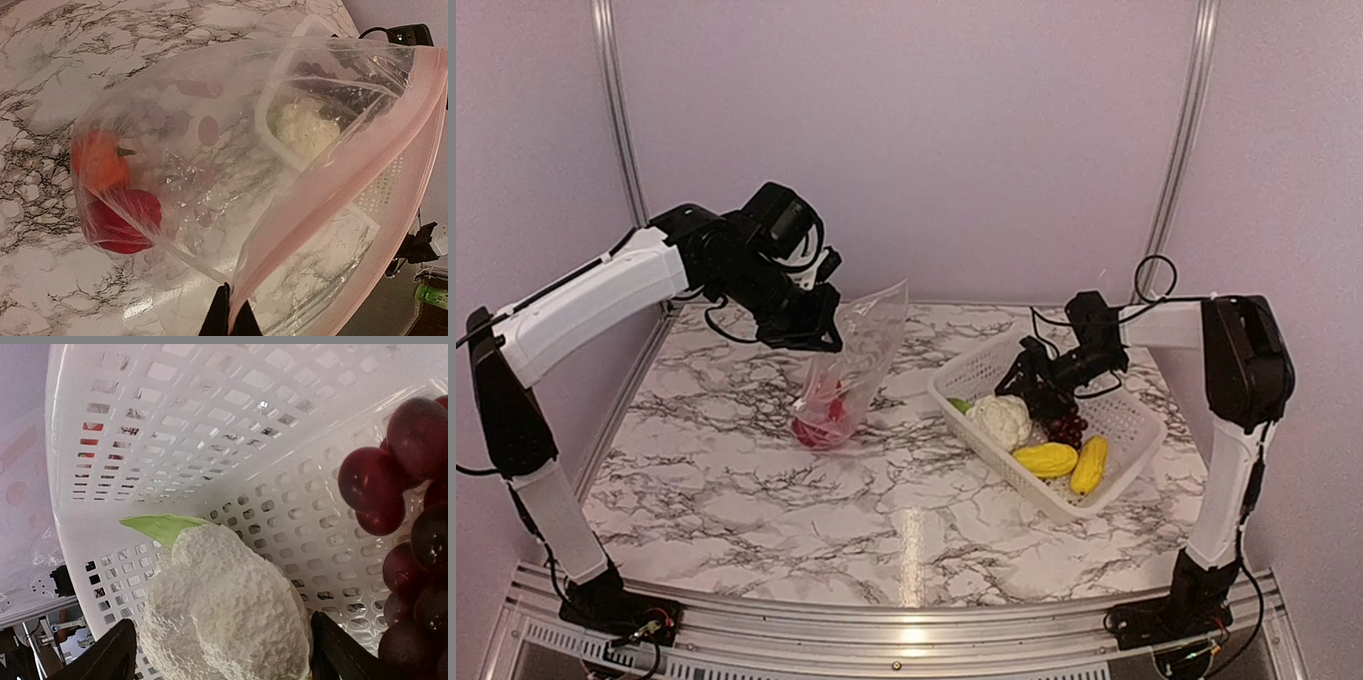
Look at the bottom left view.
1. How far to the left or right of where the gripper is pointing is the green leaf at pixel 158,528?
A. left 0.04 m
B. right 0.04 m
A.
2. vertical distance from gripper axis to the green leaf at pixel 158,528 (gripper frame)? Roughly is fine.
up 0.02 m
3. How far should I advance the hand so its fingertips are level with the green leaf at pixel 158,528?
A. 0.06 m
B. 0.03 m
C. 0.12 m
A.
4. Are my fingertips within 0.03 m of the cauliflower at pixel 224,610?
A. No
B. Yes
B.
